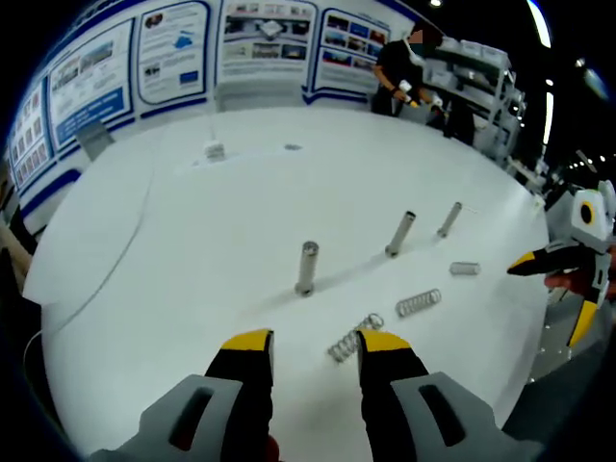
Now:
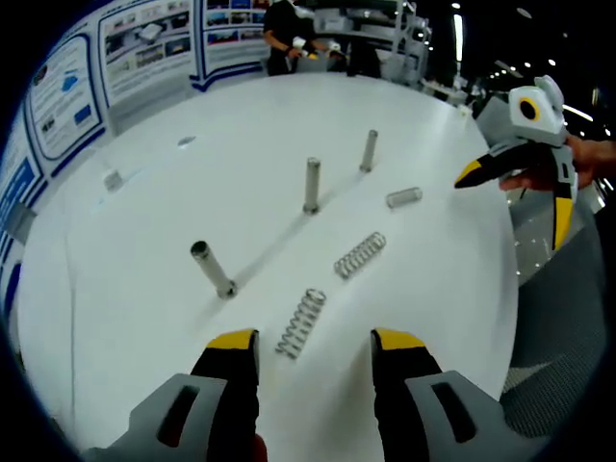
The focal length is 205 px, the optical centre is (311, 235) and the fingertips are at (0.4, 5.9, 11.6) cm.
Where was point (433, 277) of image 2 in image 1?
[465, 341]
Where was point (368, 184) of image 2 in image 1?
[441, 248]
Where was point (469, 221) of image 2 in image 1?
[509, 307]
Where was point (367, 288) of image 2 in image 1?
[414, 330]
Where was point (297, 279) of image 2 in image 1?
[365, 303]
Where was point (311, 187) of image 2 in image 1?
[400, 233]
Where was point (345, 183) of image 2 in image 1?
[422, 240]
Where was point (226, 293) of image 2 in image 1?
[302, 291]
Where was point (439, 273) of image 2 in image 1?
[470, 340]
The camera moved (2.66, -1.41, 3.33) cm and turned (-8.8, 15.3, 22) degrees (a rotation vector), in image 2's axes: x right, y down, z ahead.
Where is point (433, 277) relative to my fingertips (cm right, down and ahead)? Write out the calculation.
In image 1: (465, 341)
Lens distortion: too large to triangulate
Depth ≈ 16.4 cm
Right of the camera ≈ 11.4 cm
Down from the camera ≈ 3.9 cm
Offset = (right, down, depth) − fingertips = (11.4, 3.9, 16.4) − (0.4, 5.9, 11.6) = (11.0, -2.0, 4.8) cm
Between the fingers? no
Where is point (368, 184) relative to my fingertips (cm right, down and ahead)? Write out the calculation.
In image 1: (441, 248)
Lens distortion: too large to triangulate
Depth ≈ 24.6 cm
Right of the camera ≈ 7.2 cm
Down from the camera ≈ -6.5 cm
Offset = (right, down, depth) − fingertips = (7.2, -6.5, 24.6) − (0.4, 5.9, 11.6) = (6.8, -12.4, 13.0) cm
Between the fingers? no
